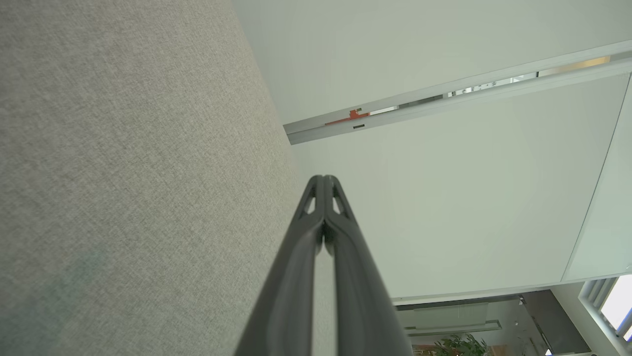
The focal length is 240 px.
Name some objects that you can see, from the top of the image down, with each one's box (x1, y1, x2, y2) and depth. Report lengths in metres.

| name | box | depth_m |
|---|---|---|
| grey fabric panel | [0, 0, 304, 355] | 0.166 |
| white whiteboard | [232, 0, 632, 124] | 0.661 |
| white whiteboard | [292, 76, 628, 298] | 0.819 |

